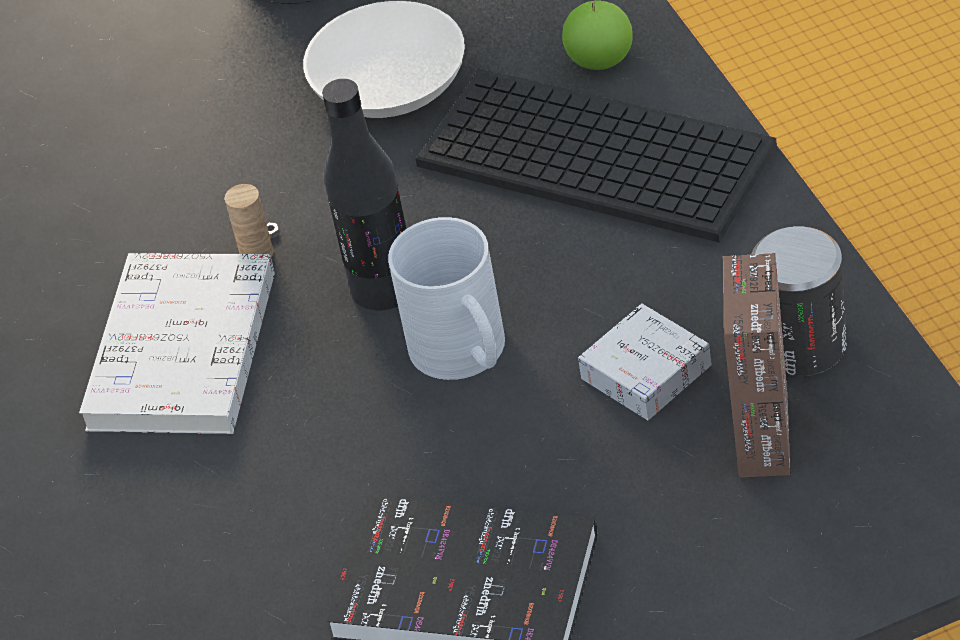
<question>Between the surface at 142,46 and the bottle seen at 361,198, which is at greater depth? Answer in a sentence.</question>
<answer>Of the pair the surface at 142,46 and the bottle seen at 361,198, the one farther out is the surface at 142,46.</answer>
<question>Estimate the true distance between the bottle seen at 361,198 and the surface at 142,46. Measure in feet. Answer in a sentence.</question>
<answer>The real-world distance between the bottle seen at 361,198 and the surface at 142,46 is approximately 1.6 ft.</answer>
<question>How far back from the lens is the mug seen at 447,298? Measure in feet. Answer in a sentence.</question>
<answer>The distance between the lens and the mug seen at 447,298 is 7.9 ft.</answer>
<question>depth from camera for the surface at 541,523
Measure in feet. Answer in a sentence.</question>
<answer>The surface at 541,523 sits 7.6 ft from the camera.</answer>
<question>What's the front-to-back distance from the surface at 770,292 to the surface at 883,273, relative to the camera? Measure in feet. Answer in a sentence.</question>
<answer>With the surface at 770,292 set to zero depth, the surface at 883,273 sits at 4.5 ft.</answer>
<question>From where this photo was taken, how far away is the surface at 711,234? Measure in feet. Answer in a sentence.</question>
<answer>The camera sees the surface at 711,234 at a depth of 8.4 ft.</answer>
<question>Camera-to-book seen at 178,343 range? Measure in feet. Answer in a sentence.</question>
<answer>The book seen at 178,343 appears at a camera distance of 8.3 ft.</answer>
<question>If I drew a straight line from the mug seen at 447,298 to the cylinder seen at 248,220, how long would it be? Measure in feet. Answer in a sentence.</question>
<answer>The vector from the mug seen at 447,298 to the cylinder seen at 248,220 has a length of 0.8 ft.</answer>
